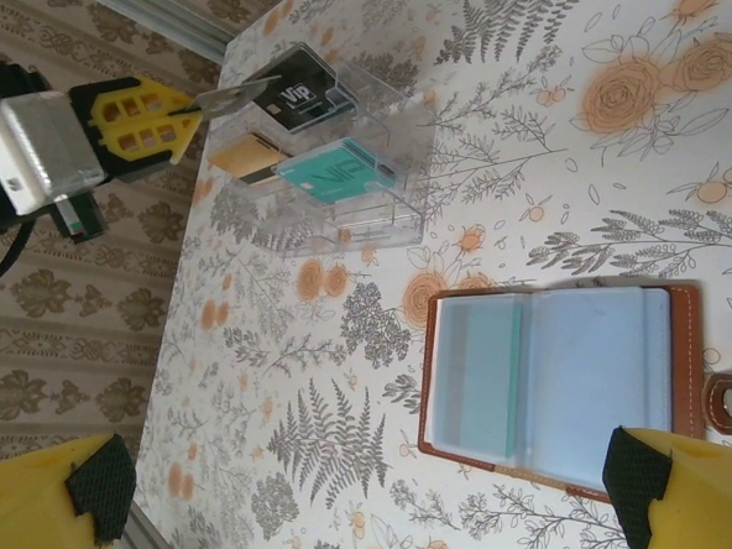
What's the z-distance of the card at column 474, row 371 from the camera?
288 millimetres
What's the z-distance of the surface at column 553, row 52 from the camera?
306 millimetres
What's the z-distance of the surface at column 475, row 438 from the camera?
278 millimetres
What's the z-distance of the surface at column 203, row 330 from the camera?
613 millimetres
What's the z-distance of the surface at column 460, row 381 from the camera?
293 millimetres
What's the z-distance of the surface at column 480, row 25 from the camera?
359 millimetres
